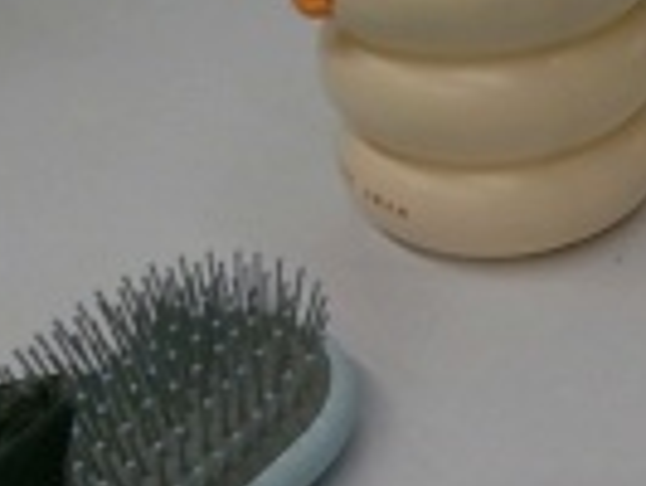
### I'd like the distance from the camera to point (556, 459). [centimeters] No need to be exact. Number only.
25

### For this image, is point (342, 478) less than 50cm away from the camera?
Yes

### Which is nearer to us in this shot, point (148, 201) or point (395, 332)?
point (395, 332)

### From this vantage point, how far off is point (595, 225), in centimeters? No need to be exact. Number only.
30

